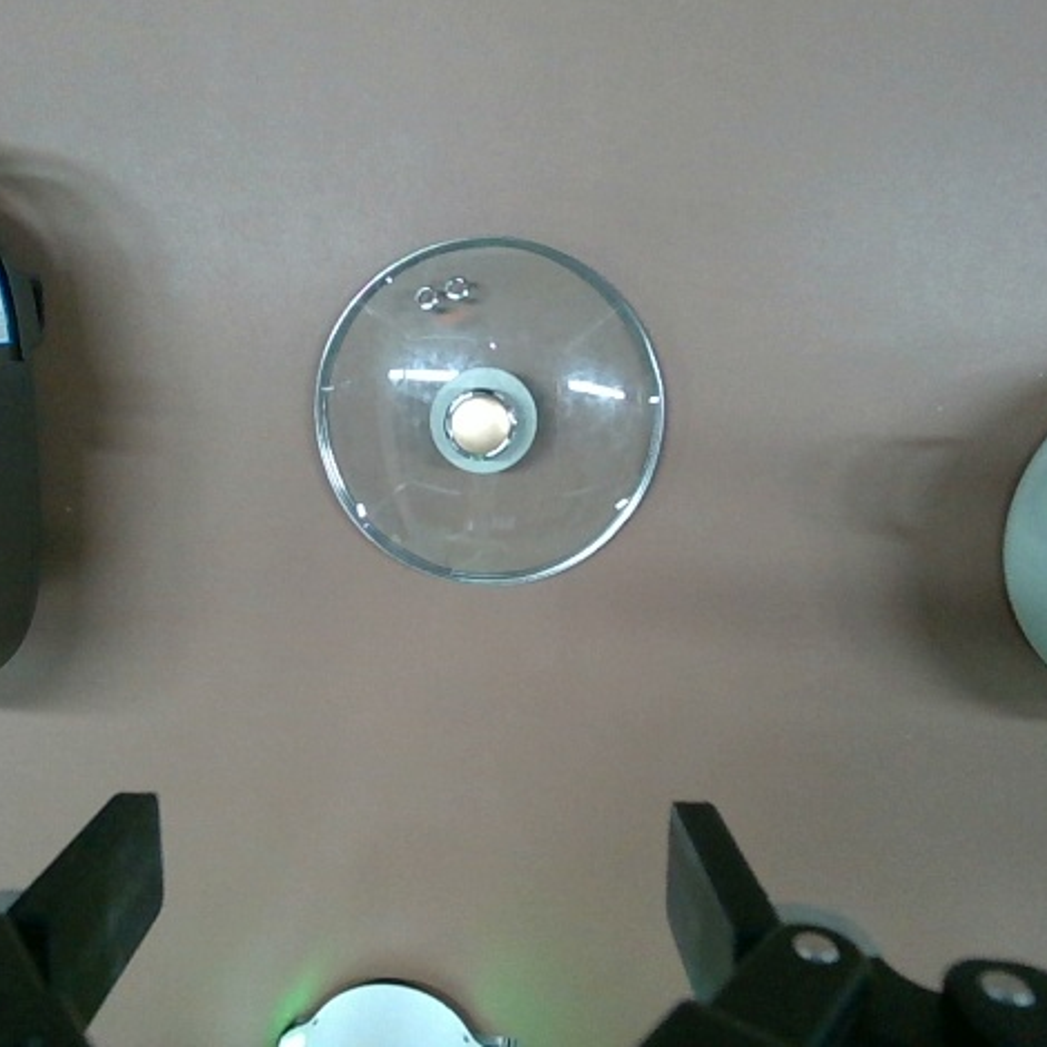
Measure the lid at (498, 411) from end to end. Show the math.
Physical span ≈ 24.1 cm
Edge pixels: (317, 411), (662, 411)
Span in the image = 662 - 317 = 345 px
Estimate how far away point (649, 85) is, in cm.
54.9
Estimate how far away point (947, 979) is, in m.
0.10
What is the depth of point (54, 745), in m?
0.69
